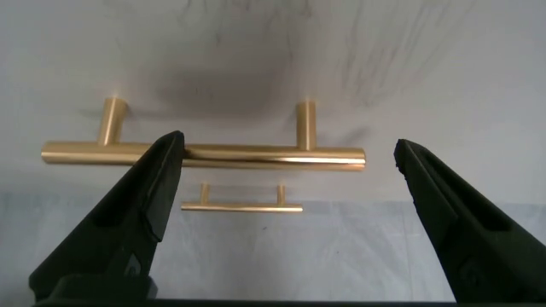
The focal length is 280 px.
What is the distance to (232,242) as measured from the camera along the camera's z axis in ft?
1.66

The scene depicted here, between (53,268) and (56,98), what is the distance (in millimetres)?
121

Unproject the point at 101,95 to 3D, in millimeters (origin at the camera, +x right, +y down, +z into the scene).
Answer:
(-89, -30, 145)

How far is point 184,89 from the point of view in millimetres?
141

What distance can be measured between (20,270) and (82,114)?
518mm

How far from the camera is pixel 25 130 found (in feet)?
0.63

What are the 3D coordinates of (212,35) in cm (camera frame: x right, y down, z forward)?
(-2.2, -4.4, 10.5)

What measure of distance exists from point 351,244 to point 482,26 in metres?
0.46

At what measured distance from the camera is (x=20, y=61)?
0.12 metres

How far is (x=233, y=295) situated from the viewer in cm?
47.9

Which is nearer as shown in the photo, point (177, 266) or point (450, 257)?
point (450, 257)

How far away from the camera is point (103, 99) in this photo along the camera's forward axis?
14.9cm

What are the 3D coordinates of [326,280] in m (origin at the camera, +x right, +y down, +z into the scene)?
(0.097, 0.228, 0.492)

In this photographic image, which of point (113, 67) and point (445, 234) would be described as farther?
point (113, 67)

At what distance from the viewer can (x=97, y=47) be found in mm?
111

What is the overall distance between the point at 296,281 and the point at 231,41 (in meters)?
0.47

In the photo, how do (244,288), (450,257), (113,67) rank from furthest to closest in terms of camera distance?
(244,288), (113,67), (450,257)

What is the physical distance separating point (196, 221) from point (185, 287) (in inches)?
4.49

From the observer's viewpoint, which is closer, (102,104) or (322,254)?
(102,104)

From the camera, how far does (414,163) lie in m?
0.11

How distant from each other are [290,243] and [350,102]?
401mm

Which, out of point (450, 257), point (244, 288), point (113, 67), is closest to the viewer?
point (450, 257)

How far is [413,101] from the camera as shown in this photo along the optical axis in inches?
6.10
